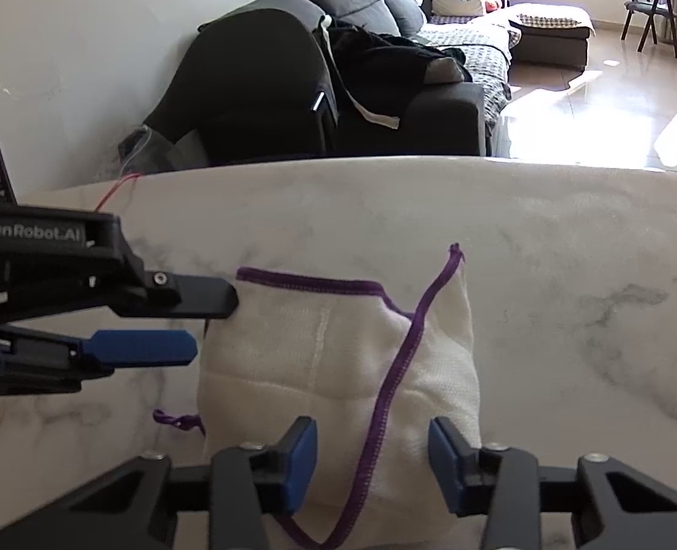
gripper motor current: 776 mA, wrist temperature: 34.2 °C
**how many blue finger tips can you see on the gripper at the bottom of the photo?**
two of them

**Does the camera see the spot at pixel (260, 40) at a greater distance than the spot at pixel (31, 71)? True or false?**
true

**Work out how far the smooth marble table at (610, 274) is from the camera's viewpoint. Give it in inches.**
9.2 inches

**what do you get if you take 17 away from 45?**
it's 28

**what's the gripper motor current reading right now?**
the gripper motor current is 776 mA.

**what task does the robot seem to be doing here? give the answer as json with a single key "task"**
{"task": "folding or handling a cloth"}

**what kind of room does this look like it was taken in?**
it looks like a living room in a home, with a dark sofa in the background.

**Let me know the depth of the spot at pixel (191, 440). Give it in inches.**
8.4 inches

